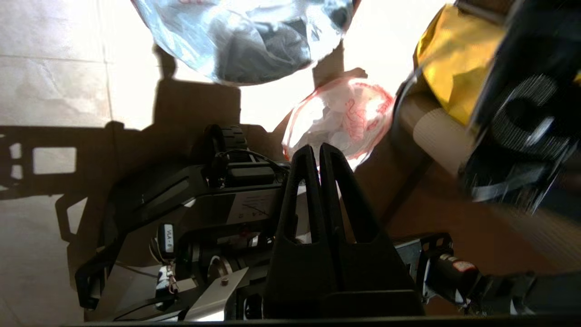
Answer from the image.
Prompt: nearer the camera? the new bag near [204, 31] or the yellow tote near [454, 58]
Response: The closer one is the new bag.

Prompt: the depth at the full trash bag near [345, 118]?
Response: Its depth is about 0.806 m.

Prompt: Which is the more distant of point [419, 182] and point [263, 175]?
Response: Probably point [419, 182].

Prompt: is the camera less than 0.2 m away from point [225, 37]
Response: no

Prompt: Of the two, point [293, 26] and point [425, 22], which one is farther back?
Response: Point [425, 22] is further.

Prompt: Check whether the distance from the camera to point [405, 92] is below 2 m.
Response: yes

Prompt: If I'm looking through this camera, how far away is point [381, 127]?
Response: 0.692 m from the camera.

